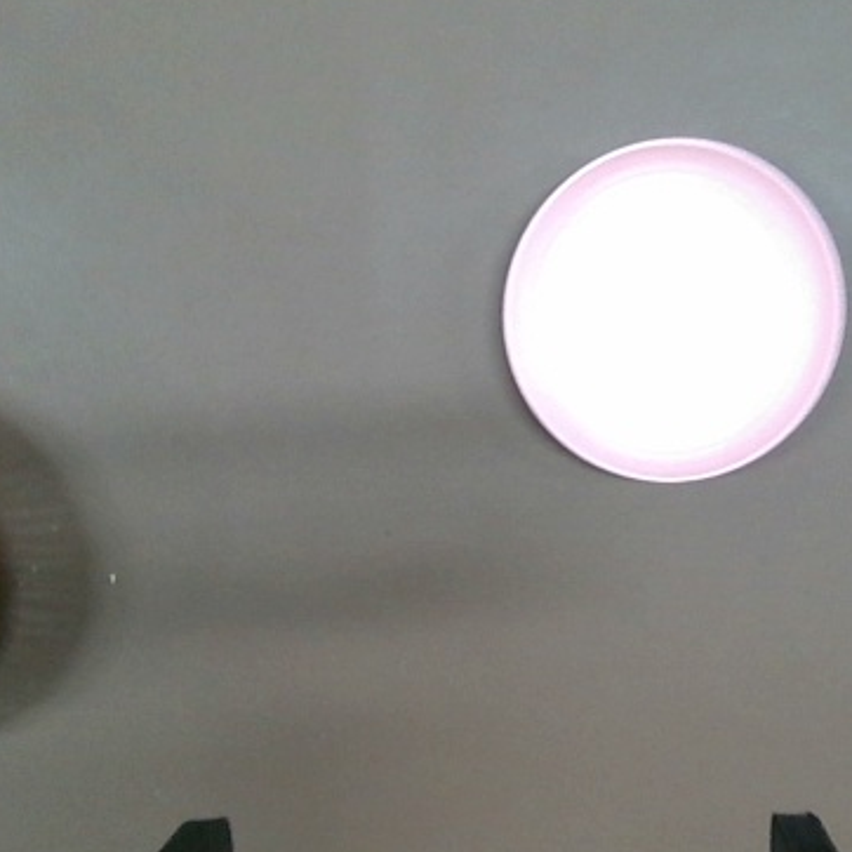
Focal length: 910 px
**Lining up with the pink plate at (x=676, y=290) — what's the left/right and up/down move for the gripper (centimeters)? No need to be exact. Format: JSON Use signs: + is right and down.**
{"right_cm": 8, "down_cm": -14}

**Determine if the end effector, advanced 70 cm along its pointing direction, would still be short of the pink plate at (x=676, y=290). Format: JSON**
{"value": false}

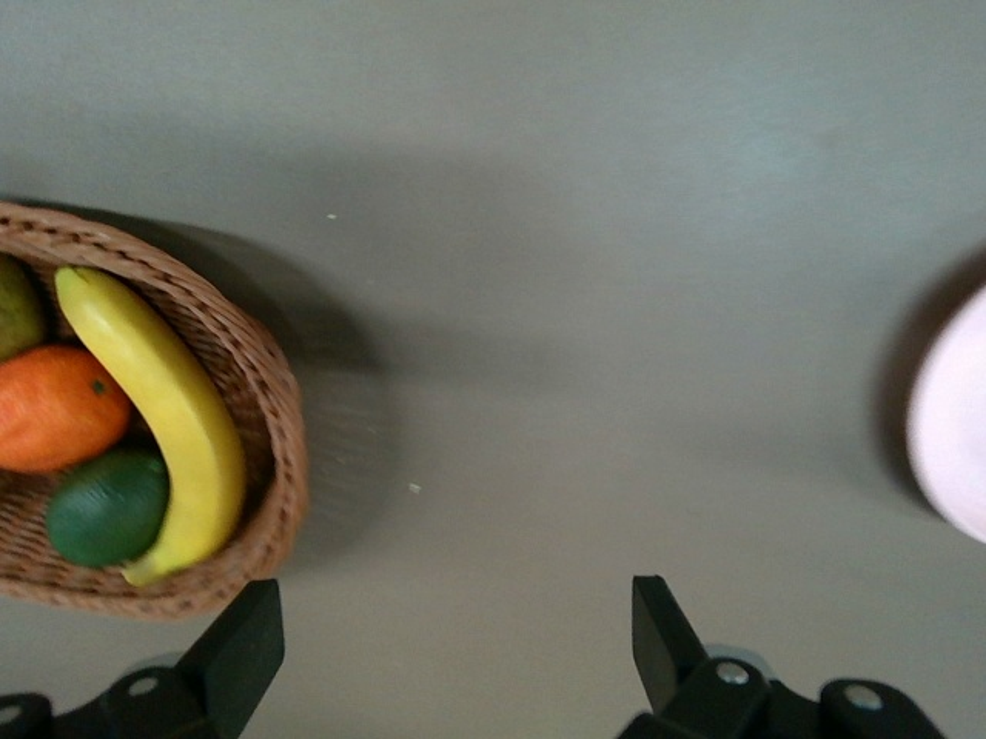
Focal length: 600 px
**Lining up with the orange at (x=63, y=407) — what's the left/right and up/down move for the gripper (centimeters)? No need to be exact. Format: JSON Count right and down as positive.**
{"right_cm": -23, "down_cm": -2}

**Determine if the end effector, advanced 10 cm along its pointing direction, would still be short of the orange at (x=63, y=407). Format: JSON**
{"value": true}

